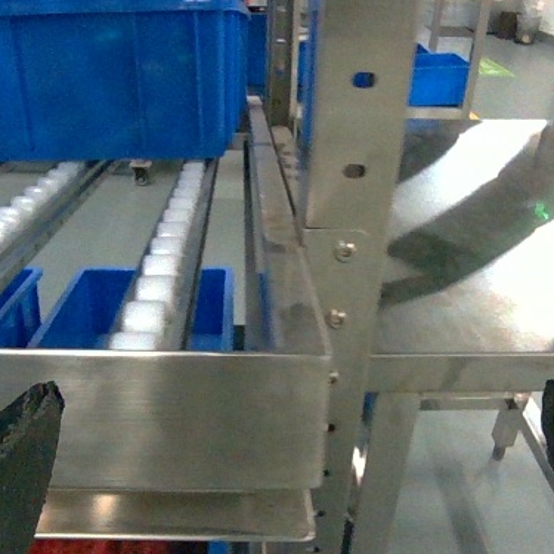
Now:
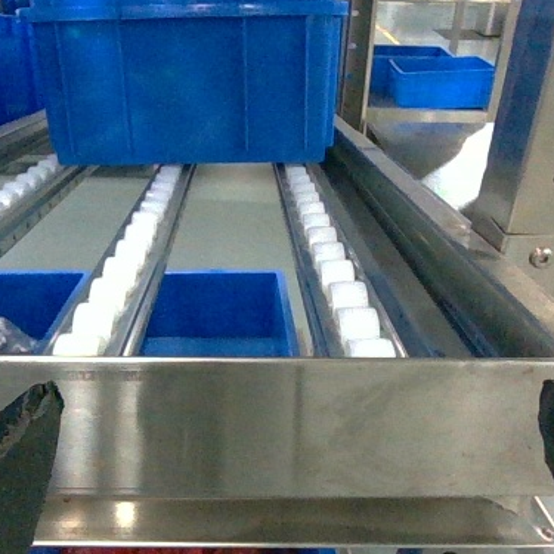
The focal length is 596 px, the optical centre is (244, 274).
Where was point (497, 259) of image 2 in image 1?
[288, 252]
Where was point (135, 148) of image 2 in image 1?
[35, 144]
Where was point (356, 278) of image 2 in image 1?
[182, 272]
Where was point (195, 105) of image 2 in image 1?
[91, 101]
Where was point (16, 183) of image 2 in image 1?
out of view
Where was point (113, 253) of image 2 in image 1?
out of view
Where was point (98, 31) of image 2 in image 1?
out of view
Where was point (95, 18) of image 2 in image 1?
out of view
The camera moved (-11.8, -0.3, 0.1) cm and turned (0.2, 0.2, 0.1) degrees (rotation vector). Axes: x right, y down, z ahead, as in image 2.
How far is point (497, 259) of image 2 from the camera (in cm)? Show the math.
Same point in image 1: (288, 252)
Lens distortion: small
Without the rotation = (288, 252) rotated by (-0.2, -0.2, -0.1) degrees = (286, 254)
Shift in x = 286 − 497 = -211 px
Pixels from centre = 286 − 244 = 42 px
Depth = (focal length × move right − pixels from centre × move ahead) ÷ shift = (596 × (-11.8) − 42 × 0.1) ÷ (-211) = (-7032.8 − 4.2) ÷ (-211) = -7037 ÷ (-211) = 33.4 cm
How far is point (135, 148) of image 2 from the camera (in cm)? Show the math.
Same point in image 1: (35, 144)
Lens distortion: small
Without the rotation = (35, 144) rotated by (-0.2, -0.2, -0.1) degrees = (33, 146)
Shift in x = 33 − 135 = -102 px
Pixels from centre = 33 − 244 = -211 px
Depth = (focal length × move right − pixels from centre × move ahead) ÷ shift = (596 × (-11.8) − (-211) × 0.1) ÷ (-102) = (-7032.8 − (-21.1)) ÷ (-102) = -7011.7 ÷ (-102) = 68.7 cm
